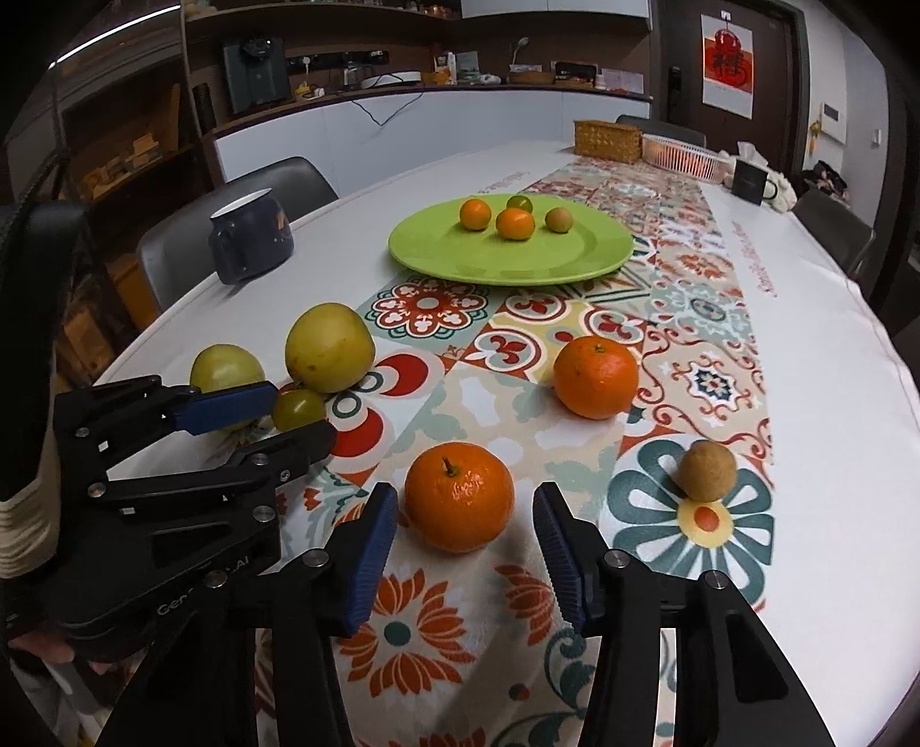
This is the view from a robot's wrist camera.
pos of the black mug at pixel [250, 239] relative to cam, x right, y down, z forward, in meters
(-0.222, -0.162, 0.293)
